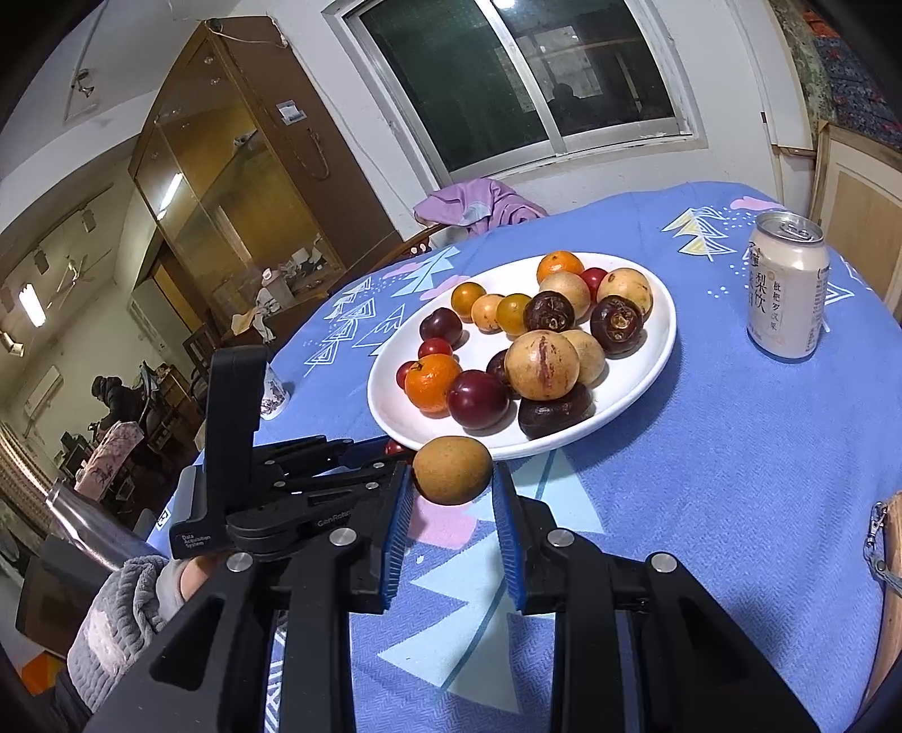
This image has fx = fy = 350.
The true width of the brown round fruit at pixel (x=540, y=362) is 0.041 meters.
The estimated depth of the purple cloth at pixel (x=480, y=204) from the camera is 1.012 meters.
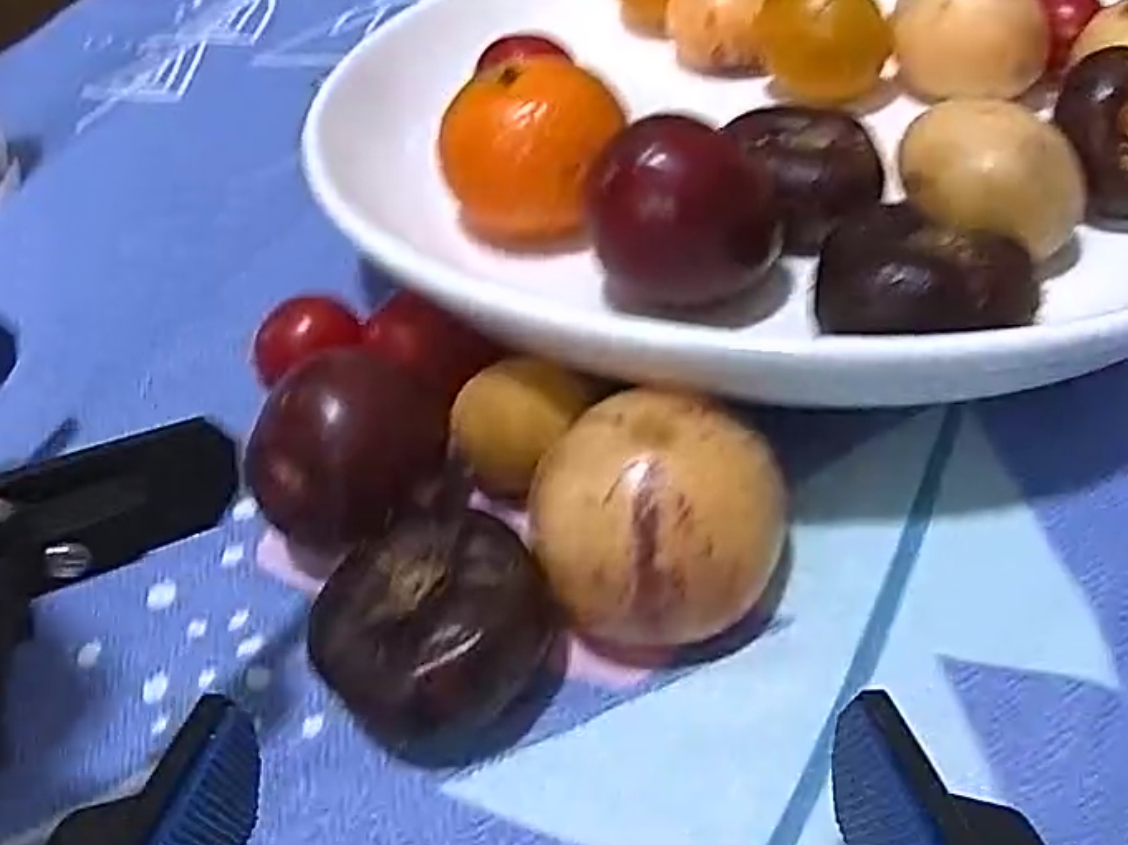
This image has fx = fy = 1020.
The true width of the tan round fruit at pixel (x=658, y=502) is 0.042 meters.
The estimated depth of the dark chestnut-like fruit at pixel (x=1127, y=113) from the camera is 0.198 meters.
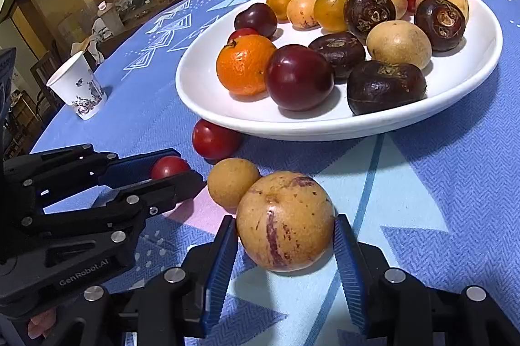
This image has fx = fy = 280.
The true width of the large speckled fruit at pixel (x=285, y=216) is 0.041 meters.
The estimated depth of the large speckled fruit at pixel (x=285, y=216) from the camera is 0.106 meters.
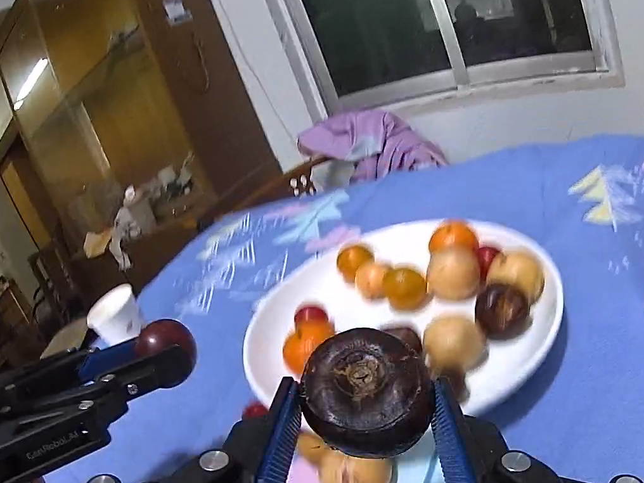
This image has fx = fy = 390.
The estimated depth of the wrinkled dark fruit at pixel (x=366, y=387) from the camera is 0.111 meters.
